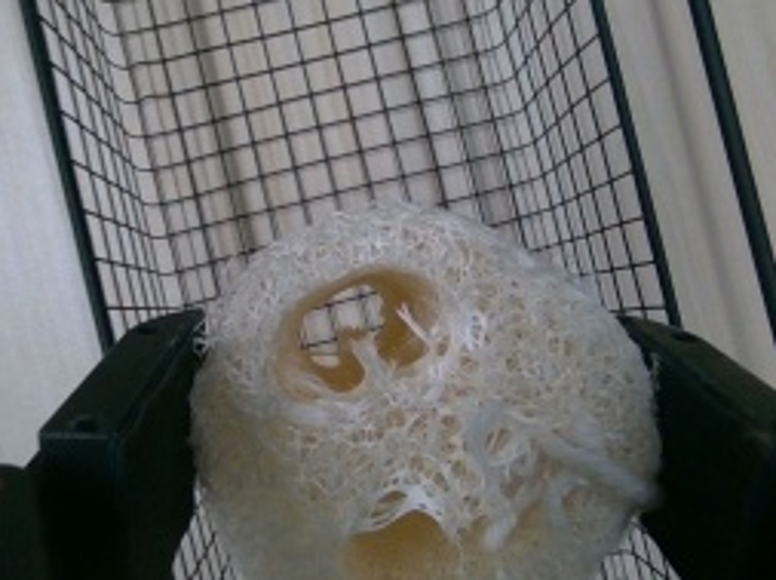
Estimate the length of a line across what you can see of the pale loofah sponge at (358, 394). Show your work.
Real size ≈ 5.7 cm
Opposite edges: (224, 295), (594, 568)
Size in the image = sqrt((594 - 224)^2 + (568 - 295)^2) = 460 px
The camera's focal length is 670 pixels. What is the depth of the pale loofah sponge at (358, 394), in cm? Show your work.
Depth = focal length * real size / size in the image = 670 * 5.7 / 460 = 8.3 cm
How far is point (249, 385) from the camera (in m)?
0.083
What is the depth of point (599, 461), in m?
0.078
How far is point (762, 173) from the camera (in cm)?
24.9
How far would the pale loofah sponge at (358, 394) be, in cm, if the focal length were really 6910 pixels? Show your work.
Depth = focal length * real size / size in the image = 6910 * 5.7 / 460 = 85.6 cm
